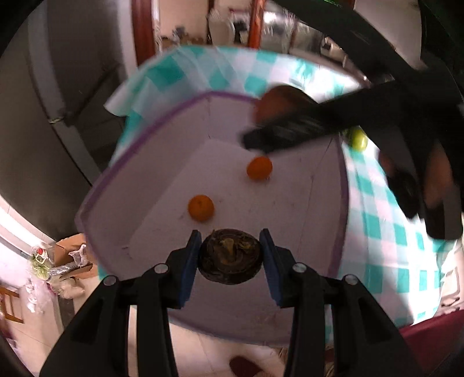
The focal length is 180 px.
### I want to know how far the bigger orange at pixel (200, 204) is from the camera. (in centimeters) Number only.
24.6

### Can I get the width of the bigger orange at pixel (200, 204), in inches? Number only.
1.5

